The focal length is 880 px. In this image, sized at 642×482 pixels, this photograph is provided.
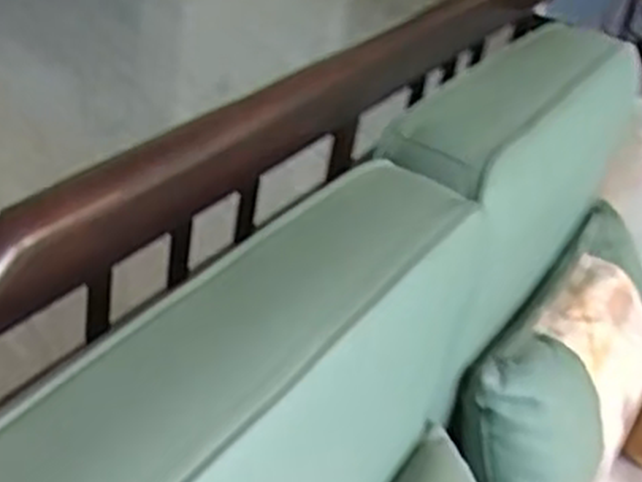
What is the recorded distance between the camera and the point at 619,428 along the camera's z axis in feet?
3.91

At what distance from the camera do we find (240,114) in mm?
687

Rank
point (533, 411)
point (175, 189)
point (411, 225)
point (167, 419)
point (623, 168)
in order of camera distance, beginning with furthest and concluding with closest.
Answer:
point (623, 168) > point (533, 411) > point (411, 225) > point (175, 189) > point (167, 419)

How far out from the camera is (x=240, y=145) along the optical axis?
0.68 meters

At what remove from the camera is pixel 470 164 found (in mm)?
897

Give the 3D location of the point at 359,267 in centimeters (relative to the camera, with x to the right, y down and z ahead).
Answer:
(2.6, 1.9, 63.8)

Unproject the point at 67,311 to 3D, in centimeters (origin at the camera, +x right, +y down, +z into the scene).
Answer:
(-16.2, 4.5, 55.2)

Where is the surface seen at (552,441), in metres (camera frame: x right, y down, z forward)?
(0.259, 0.227, 1.031)

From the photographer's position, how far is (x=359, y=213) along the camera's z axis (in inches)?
27.31

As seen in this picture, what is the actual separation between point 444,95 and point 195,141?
1.388 ft

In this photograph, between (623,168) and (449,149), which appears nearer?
(449,149)

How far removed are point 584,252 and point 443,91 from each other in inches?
17.11

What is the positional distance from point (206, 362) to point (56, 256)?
0.11 m

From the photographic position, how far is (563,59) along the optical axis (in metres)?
1.18

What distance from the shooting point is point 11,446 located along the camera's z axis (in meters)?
0.45

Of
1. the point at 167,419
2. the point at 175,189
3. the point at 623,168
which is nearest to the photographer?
the point at 167,419

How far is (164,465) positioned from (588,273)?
92.1cm

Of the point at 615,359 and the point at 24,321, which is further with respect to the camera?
the point at 615,359

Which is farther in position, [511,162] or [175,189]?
[511,162]

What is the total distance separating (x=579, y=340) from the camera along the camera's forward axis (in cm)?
114.4

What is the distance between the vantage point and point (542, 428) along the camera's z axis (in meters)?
1.03

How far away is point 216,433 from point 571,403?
0.64m

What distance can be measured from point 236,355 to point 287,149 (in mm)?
266
